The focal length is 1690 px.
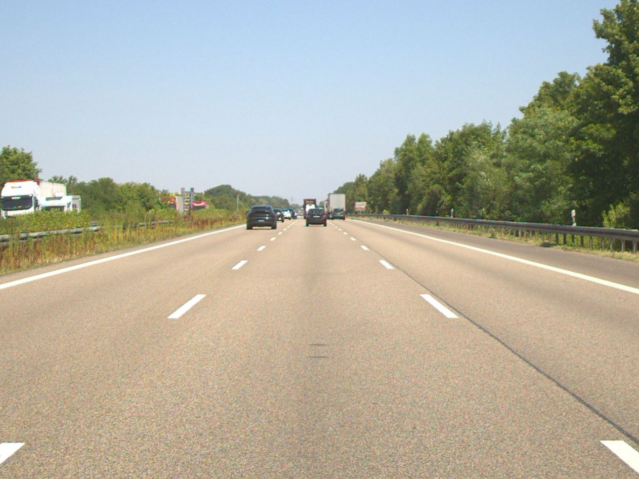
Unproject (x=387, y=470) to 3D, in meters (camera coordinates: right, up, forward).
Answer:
(0.39, -1.32, 9.73)

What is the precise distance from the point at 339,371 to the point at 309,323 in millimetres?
5897

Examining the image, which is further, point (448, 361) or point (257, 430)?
point (448, 361)

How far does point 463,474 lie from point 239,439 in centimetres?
200

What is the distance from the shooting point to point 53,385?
14209 millimetres

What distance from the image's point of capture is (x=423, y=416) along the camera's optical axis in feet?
40.1

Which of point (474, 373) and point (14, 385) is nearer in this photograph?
point (14, 385)

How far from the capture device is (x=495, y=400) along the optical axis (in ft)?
42.9

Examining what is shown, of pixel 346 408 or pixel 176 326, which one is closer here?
pixel 346 408

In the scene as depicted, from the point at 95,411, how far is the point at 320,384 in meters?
2.57

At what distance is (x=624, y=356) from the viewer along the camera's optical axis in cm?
1717

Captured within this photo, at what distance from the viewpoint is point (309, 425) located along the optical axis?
1167cm

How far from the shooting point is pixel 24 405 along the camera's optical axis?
42.3ft

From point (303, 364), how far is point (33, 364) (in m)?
2.58

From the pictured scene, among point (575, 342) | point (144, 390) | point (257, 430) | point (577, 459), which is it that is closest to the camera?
point (577, 459)

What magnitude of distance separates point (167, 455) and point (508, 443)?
2174 mm

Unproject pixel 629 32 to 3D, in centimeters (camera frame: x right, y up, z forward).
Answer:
(1093, 725, 5951)

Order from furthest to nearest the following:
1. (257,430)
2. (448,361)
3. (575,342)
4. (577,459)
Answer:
(575,342) → (448,361) → (257,430) → (577,459)

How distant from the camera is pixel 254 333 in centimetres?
2006

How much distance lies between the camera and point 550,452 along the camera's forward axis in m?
10.4

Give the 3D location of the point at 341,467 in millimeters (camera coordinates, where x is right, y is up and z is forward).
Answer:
(126, -1308, 9797)

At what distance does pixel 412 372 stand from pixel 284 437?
447cm

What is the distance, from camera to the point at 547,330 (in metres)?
20.4
